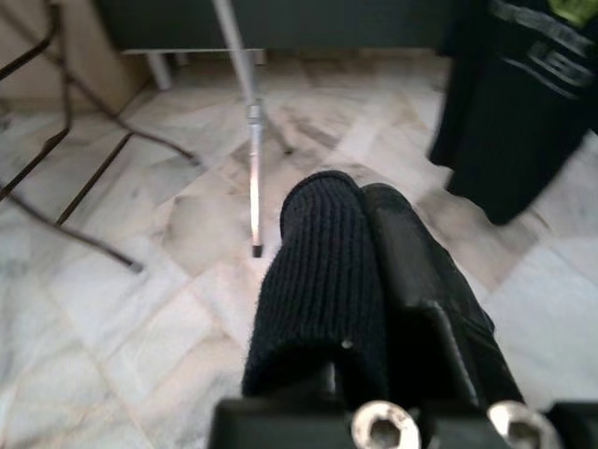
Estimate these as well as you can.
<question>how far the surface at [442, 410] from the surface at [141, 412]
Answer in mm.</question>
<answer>902 millimetres.</answer>
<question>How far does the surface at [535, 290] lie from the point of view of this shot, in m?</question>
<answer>0.900 metres.</answer>
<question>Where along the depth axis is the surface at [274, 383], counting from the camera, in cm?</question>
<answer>7.1 centimetres.</answer>
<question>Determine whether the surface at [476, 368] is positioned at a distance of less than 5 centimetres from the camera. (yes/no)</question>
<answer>No.</answer>
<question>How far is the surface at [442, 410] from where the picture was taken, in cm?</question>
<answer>6.1 centimetres.</answer>
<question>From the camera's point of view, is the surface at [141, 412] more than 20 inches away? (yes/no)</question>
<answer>Yes.</answer>
